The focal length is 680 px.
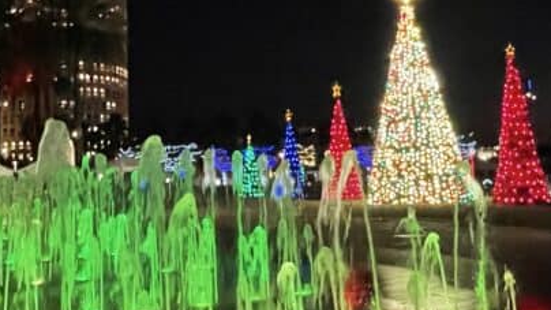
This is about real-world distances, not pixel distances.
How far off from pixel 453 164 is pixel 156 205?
17.2 meters

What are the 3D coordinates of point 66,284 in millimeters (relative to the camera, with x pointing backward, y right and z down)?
(-8491, -2622, 1617)

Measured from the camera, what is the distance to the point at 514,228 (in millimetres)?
21317

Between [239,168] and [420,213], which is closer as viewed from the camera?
[239,168]

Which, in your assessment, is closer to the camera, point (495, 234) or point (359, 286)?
point (359, 286)

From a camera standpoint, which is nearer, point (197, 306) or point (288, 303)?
point (288, 303)

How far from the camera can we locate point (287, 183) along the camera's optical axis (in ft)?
28.3

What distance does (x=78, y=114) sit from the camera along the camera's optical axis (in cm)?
4448

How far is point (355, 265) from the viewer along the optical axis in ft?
46.0

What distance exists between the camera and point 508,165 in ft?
90.5

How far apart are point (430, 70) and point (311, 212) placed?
1019 centimetres

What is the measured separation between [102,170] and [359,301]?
9.31 meters

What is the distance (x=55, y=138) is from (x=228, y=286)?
545cm

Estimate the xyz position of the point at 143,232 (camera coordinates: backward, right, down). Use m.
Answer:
(-17.96, -3.49, 2.05)

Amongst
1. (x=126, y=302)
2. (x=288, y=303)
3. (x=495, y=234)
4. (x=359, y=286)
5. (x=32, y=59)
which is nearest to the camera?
(x=288, y=303)

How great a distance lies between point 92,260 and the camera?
39.1 ft

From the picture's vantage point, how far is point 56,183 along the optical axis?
14326 millimetres

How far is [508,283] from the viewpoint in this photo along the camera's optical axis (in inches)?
321

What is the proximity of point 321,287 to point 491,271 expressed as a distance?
3784 millimetres

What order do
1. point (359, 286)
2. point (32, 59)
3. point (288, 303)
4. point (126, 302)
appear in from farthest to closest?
point (32, 59) → point (359, 286) → point (126, 302) → point (288, 303)

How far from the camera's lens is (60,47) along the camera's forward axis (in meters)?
41.1

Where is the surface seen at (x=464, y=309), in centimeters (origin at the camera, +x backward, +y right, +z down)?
(-913, 248, 202)

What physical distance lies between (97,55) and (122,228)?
34.9 m
